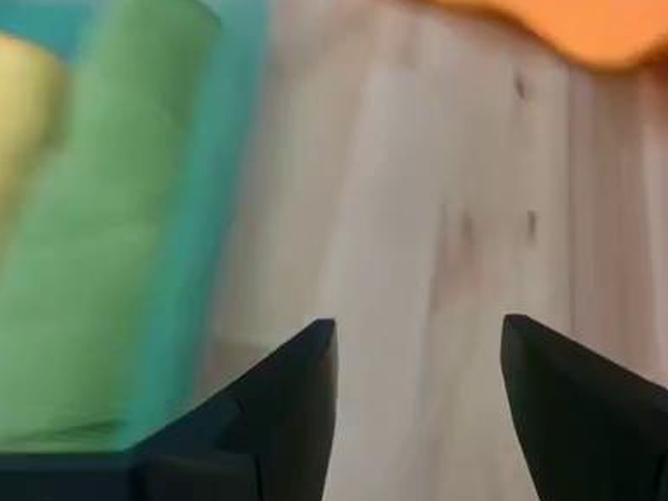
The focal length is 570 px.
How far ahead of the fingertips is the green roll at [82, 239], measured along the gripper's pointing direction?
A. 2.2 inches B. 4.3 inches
A. 2.2 inches
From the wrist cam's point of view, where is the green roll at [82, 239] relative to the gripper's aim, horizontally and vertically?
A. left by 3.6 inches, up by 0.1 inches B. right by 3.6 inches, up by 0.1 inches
A. left by 3.6 inches, up by 0.1 inches
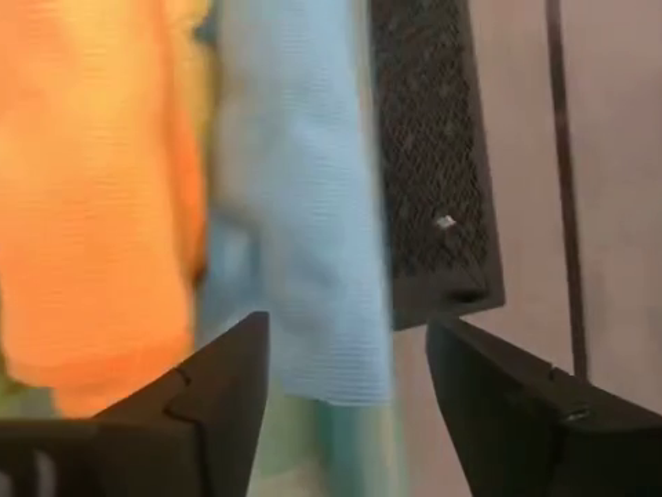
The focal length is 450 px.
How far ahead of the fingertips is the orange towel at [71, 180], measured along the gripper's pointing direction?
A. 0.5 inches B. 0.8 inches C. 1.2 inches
C. 1.2 inches
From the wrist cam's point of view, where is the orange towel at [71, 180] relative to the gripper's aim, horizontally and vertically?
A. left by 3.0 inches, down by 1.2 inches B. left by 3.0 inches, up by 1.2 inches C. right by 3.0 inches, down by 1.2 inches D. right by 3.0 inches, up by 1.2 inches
B. left by 3.0 inches, up by 1.2 inches
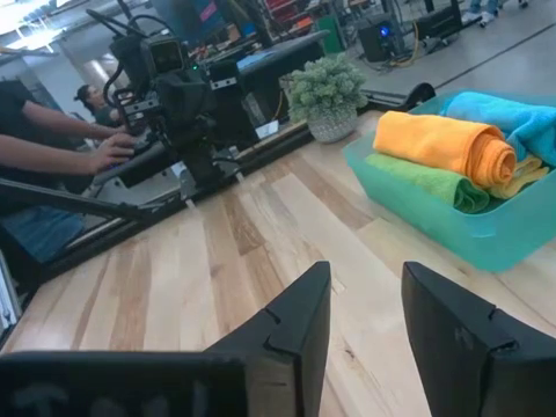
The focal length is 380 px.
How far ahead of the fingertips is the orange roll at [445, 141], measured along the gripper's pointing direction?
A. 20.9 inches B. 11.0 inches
B. 11.0 inches
